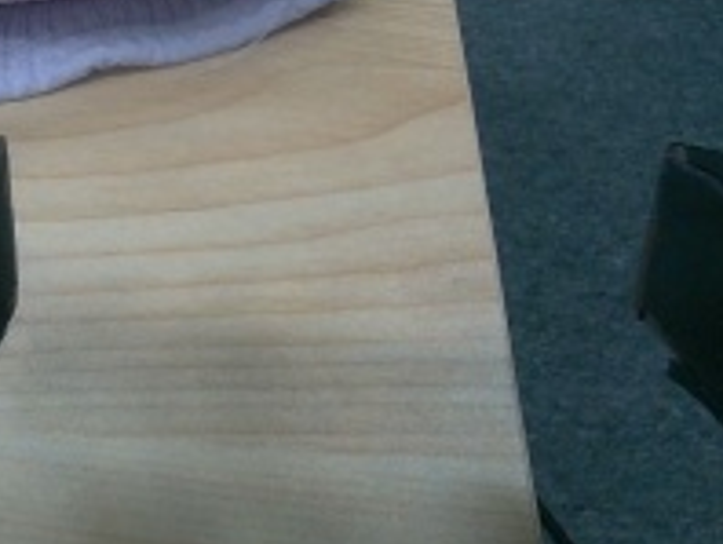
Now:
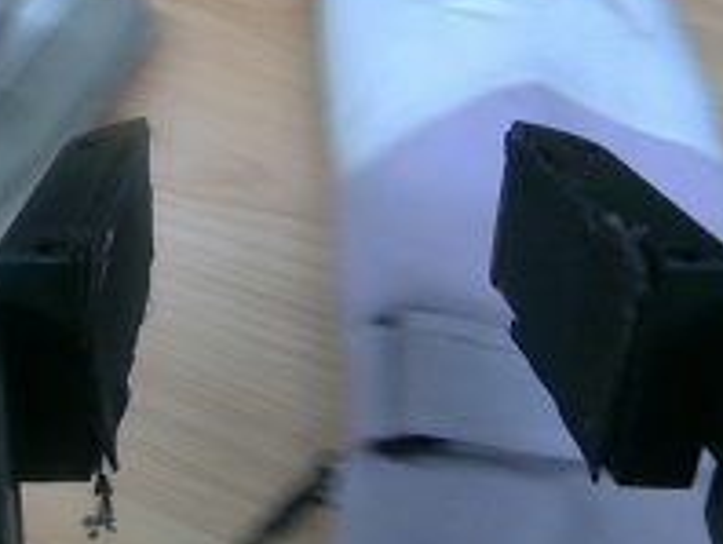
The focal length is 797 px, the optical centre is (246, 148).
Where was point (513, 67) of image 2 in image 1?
out of view
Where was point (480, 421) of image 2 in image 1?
out of view
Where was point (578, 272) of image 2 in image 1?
on the gripper
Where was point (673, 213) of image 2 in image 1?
on the gripper
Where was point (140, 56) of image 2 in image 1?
out of view
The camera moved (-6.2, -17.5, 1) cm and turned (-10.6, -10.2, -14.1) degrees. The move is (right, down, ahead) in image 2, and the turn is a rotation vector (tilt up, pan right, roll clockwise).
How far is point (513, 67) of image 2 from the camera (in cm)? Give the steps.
Match in image 1: out of view, so can't triangulate
Estimated depth ≈ 20.6 cm
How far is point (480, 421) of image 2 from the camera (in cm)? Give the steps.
Match in image 1: out of view, so can't triangulate
Estimated depth ≈ 16.2 cm
